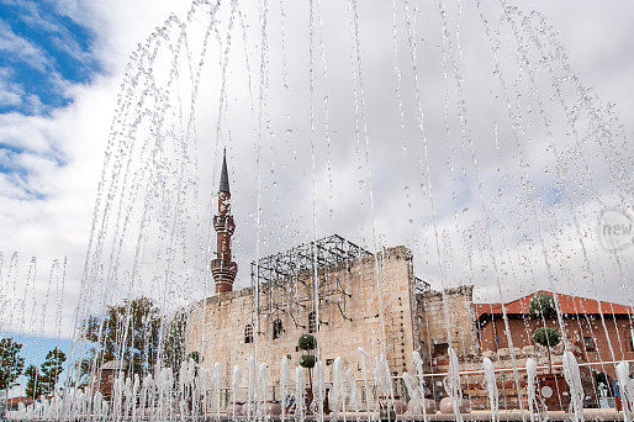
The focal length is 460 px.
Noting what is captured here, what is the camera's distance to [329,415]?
18930mm

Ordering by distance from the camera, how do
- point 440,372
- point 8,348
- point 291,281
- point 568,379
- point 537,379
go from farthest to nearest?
point 8,348 → point 291,281 → point 440,372 → point 537,379 → point 568,379

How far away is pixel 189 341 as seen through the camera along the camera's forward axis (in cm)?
3579

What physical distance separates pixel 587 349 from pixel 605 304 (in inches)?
251

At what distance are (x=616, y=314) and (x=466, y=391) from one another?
19.9 metres

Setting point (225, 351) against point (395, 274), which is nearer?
point (395, 274)

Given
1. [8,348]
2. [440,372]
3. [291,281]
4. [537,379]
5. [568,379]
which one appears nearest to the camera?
[568,379]

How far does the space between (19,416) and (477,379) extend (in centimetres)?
2903

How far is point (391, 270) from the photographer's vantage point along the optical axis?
2237 cm

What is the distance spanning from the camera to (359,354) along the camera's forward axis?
74.3 feet

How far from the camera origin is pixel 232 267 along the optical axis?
3838 centimetres

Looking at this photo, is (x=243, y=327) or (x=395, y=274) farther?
(x=243, y=327)

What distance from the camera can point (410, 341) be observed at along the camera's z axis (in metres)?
20.7

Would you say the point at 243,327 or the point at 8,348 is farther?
the point at 8,348

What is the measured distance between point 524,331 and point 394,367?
1111 centimetres

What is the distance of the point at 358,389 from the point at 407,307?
5094mm

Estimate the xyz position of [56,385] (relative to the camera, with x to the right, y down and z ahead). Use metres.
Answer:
(-19.61, 13.56, 37.65)

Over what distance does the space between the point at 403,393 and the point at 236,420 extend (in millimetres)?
7529

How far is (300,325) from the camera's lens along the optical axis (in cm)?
2577

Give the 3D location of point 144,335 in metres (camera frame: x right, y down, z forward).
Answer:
(-14.28, 10.74, 40.93)

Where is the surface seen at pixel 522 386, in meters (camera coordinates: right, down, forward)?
(7.46, 6.41, 15.41)

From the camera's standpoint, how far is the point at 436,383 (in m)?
20.9

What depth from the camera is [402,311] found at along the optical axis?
2138 cm
